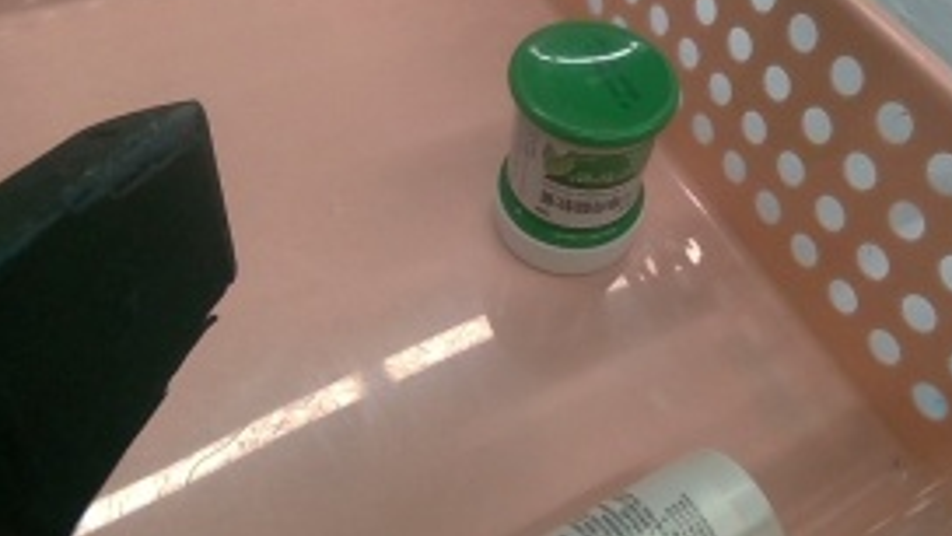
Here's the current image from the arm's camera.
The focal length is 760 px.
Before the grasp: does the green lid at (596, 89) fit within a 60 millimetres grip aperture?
yes
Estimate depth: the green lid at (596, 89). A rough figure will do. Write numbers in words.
one hundred seventy-two millimetres
